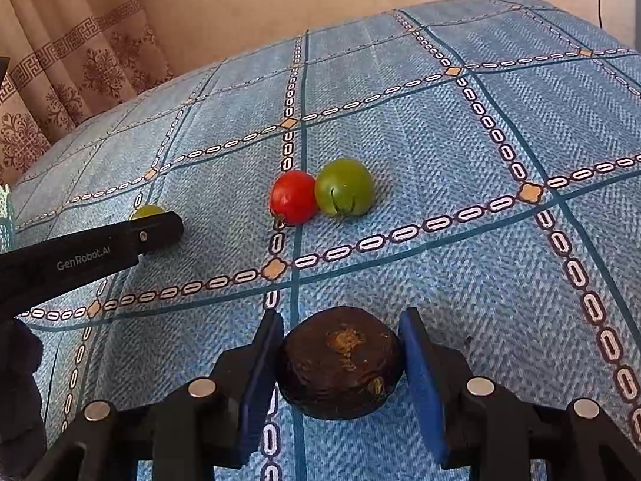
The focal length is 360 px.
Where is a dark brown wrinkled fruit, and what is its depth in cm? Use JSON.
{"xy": [342, 359], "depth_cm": 10.0}
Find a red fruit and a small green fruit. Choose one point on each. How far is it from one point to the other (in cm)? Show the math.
Red fruit: pixel (293, 189), depth ≈ 17.3 cm
Small green fruit: pixel (342, 184), depth ≈ 16.2 cm
Difference in the image plane ≈ 2.4 cm
Depth difference = 17.3 - 16.2 = 1.1 cm
Total distance = √(difference in the image plane² + depth difference²) = √(2.4² + 1.1²) = 2.6 cm
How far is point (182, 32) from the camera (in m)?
0.941
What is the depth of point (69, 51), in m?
0.572
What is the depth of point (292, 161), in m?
0.223
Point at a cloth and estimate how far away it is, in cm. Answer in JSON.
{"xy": [515, 141], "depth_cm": 17.6}
